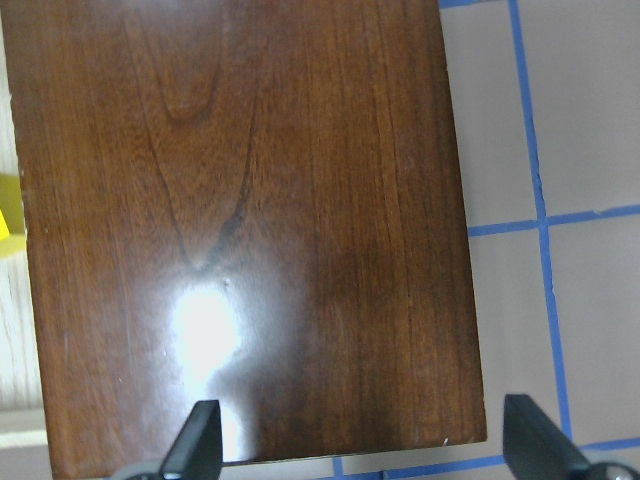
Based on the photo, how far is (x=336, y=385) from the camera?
0.27 meters

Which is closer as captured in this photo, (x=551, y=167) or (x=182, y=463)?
(x=182, y=463)

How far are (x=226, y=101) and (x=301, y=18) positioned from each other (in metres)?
0.06

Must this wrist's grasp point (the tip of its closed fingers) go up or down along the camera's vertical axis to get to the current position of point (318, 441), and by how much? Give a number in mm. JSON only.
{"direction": "down", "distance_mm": 59}

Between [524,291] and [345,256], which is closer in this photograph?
[345,256]

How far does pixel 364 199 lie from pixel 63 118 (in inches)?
7.26

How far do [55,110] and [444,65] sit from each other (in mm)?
229

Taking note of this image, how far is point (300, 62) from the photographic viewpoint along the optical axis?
267mm

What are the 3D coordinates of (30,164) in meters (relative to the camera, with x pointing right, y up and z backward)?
(-0.174, 0.044, -0.274)

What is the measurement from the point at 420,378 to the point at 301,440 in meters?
0.08

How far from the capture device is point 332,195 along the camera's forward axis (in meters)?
0.27

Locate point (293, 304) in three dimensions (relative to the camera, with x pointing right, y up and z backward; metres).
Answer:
(-0.018, -0.038, -0.269)

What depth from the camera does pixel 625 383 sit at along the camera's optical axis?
472 mm

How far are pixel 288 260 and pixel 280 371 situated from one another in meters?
0.07

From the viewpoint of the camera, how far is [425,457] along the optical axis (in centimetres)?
48.0

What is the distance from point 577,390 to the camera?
0.47 meters

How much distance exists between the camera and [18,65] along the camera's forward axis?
0.896 feet

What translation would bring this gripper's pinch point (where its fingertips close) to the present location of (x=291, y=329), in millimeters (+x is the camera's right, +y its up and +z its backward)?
(-31, 6, -109)

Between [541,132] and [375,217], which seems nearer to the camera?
[375,217]

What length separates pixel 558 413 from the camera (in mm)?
475

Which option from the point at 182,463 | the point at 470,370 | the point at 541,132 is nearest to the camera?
the point at 182,463

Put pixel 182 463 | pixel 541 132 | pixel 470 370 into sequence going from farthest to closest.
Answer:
pixel 541 132
pixel 470 370
pixel 182 463

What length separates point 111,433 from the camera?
0.27m

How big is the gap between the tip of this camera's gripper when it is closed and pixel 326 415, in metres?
0.12

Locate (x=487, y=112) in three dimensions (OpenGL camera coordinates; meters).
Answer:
(0.167, 0.130, -0.473)

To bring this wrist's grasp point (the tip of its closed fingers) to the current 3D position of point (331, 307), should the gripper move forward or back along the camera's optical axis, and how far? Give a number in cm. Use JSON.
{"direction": "forward", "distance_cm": 10.7}

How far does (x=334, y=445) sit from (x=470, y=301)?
11.4 cm
